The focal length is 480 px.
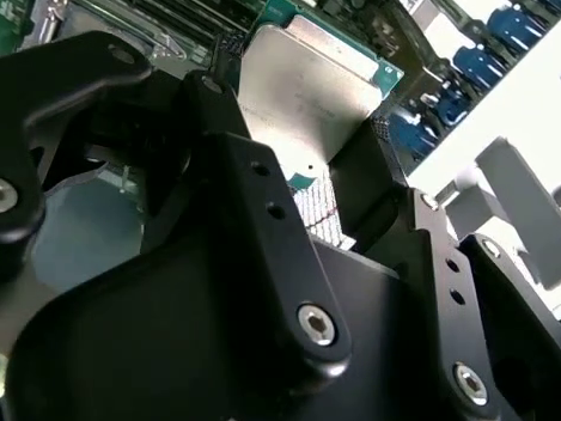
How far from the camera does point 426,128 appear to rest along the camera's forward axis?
0.22 meters

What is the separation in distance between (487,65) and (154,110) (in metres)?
0.15

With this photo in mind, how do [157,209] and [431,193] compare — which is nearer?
[157,209]

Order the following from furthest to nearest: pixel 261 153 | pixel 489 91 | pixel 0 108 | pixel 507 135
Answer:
pixel 507 135
pixel 489 91
pixel 261 153
pixel 0 108

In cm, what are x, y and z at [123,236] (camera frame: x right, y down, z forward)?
(-11.7, 1.9, 35.2)

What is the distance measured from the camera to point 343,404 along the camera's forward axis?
70 mm

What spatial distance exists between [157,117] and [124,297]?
51 millimetres

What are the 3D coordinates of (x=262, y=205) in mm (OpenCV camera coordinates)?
(-3, -1, 82)

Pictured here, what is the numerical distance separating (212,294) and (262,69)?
0.09 metres

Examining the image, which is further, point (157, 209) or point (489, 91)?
point (489, 91)

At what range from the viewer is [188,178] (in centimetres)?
9.8

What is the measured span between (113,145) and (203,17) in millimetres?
228

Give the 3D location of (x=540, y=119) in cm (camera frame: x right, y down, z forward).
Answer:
(20.0, -7.1, 36.8)

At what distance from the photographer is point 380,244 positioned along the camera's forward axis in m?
0.12

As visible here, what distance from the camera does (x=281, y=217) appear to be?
0.09 metres

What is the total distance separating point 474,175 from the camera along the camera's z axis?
401mm

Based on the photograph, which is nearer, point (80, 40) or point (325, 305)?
point (325, 305)

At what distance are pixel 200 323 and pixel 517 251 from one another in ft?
1.48

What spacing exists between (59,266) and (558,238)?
31.6 cm

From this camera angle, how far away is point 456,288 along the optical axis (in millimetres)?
97

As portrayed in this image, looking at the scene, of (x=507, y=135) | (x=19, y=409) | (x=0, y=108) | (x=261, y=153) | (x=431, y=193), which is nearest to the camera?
(x=19, y=409)

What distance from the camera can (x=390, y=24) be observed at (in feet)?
0.87

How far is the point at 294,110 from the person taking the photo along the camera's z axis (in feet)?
0.49
